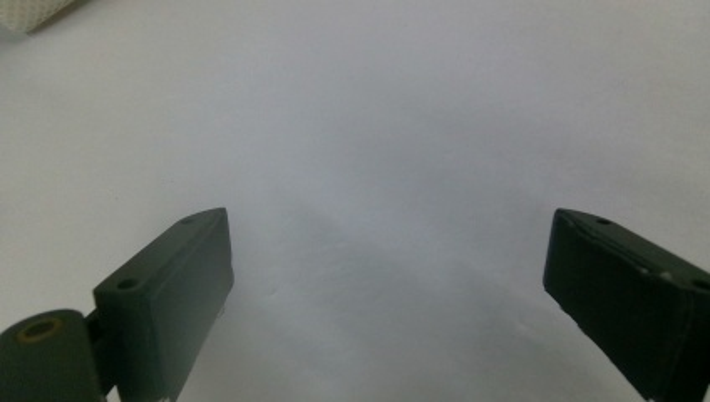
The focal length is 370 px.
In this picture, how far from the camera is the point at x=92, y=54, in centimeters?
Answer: Close to 18.4 centimeters.
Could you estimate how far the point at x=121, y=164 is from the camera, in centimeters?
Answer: Approximately 15.3 centimeters.
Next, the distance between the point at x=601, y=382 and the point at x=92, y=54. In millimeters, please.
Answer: I'd say 256 millimeters.
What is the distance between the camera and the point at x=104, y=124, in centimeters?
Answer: 16.3 centimeters or so.
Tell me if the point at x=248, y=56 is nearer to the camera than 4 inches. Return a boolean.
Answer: false
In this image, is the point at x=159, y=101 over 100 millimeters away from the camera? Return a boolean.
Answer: true
